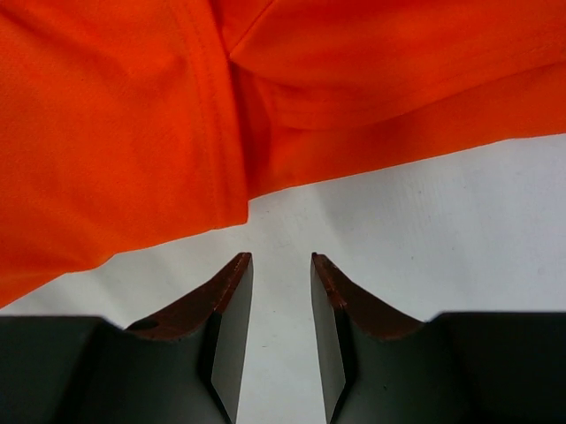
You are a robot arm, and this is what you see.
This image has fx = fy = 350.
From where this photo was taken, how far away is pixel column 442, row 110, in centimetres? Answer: 17.1 centimetres from the camera.
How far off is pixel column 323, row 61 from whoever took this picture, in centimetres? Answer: Pixel column 323, row 61 sits about 15.0 centimetres away.
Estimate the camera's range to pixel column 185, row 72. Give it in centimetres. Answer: It's about 16.1 centimetres away.
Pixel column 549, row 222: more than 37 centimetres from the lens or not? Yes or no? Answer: no
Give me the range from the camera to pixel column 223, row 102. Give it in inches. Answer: Pixel column 223, row 102 sits about 6.4 inches away.
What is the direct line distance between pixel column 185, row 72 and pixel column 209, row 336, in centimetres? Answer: About 13.3 centimetres.
